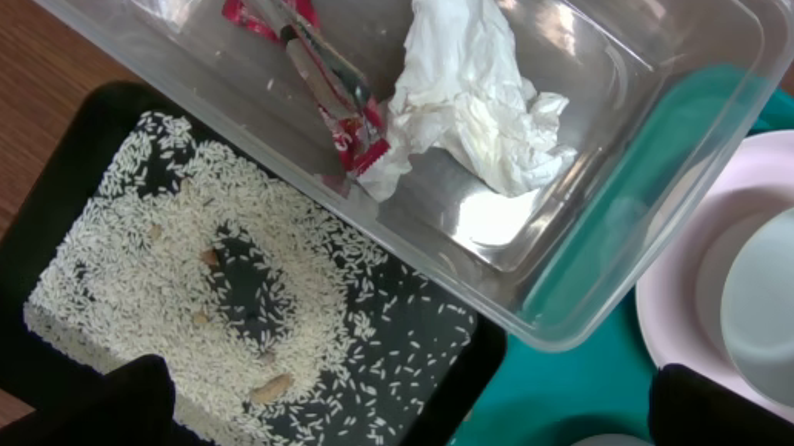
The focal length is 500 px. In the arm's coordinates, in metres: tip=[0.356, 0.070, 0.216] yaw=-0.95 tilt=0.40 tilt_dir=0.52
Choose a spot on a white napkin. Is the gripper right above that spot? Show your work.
White napkin: pixel (468, 108)
Where the gripper would land: (401, 269)
Error right in the picture ≈ 0.035 m
Error up in the picture ≈ 0.077 m
Picture right, in the arm's axes = (cos(yaw), sin(yaw)) = (cos(-0.95), sin(-0.95)) = (0.582, -0.813)
Picture up, in the arm's axes = (-sin(yaw), cos(yaw)) = (0.813, 0.582)
Move = error right × picture right + error up × picture up = 0.035 × (0.582, -0.813) + 0.077 × (0.813, 0.582) = (0.083, 0.016) m
New position = tip + move = (0.356, 0.070) + (0.083, 0.016) = (0.439, 0.086) m
Length of the move = √(0.083² + 0.016²) = 0.085 m
Lined up (within 0.02 m)? 0.085 ≥ 0.02, so no
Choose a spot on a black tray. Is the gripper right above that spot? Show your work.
Black tray: pixel (3, 352)
Where the gripper would land: (401, 269)
Error right in the picture ≈ -0.249 m
Error up in the picture ≈ -0.071 m
Picture right, in the arm's axes = (cos(yaw), sin(yaw)) = (cos(-0.95), sin(-0.95)) = (0.582, -0.813)
Picture up, in the arm's axes = (-sin(yaw), cos(yaw)) = (0.813, 0.582)
Move = error right × picture right + error up × picture up = -0.249 × (0.582, -0.813) + (-0.071) × (0.813, 0.582) = (-0.203, 0.161) m
New position = tip + move = (0.356, 0.070) + (-0.203, 0.161) = (0.153, 0.231) m
Length of the move = √((-0.203)² + 0.161²) = 0.259 m
Lined up (within 0.02 m)? 0.259 ≥ 0.02, so no
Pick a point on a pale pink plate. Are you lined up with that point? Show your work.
Pale pink plate: pixel (793, 168)
Where the gripper would land: (401, 269)
Error right in the picture ≈ 0.244 m
Error up in the picture ≈ 0.048 m
Picture right, in the arm's axes = (cos(yaw), sin(yaw)) = (cos(-0.95), sin(-0.95)) = (0.582, -0.813)
Picture up, in the arm's axes = (-sin(yaw), cos(yaw)) = (0.813, 0.582)
Move = error right × picture right + error up × picture up = 0.244 × (0.582, -0.813) + 0.048 × (0.813, 0.582) = (0.181, -0.170) m
New position = tip + move = (0.356, 0.070) + (0.181, -0.170) = (0.537, -0.100) m
Length of the move = √(0.181² + (-0.170)²) = 0.248 m
Lined up (within 0.02 m)? 0.248 ≥ 0.02, so no
